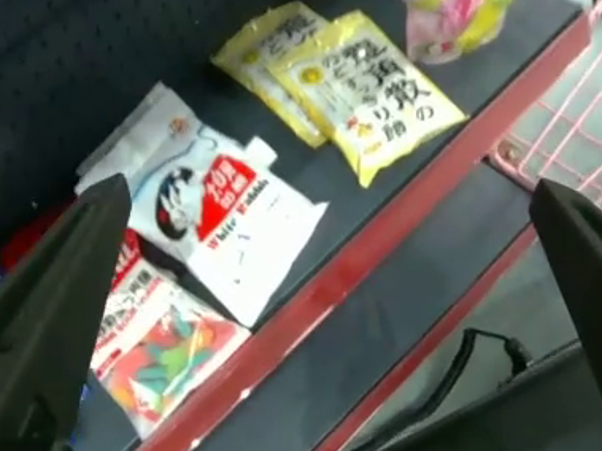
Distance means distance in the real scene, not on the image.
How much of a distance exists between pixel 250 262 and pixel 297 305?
0.201ft

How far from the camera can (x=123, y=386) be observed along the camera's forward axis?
461 mm

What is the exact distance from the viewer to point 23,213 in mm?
575

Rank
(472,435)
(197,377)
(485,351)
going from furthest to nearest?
(485,351)
(197,377)
(472,435)

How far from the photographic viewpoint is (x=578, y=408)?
0.28m

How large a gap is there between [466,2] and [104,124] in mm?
410

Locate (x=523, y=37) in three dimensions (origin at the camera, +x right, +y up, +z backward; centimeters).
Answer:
(24.9, 21.1, -58.5)

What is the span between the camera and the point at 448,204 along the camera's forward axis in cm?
94.1

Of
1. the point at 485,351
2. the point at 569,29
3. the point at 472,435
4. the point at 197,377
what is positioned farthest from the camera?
the point at 485,351

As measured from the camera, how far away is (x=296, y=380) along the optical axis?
2.792 ft

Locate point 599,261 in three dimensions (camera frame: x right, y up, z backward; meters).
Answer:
(0.057, -0.007, -0.101)

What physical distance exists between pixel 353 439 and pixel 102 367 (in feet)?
1.69

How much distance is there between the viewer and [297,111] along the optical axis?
1.856 feet

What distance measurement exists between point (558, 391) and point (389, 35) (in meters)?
0.45

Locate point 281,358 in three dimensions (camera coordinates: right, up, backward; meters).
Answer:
(-0.019, -0.130, -0.511)

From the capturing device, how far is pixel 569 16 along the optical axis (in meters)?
0.59

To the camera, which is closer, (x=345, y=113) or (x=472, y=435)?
(x=472, y=435)

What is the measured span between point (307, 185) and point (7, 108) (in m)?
0.30

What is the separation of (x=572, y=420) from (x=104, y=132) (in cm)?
52.5

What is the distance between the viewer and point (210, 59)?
24.87 inches

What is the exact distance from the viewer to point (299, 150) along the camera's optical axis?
55.6 centimetres

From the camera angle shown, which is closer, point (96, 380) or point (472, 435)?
point (472, 435)

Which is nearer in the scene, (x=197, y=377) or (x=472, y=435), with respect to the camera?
(x=472, y=435)
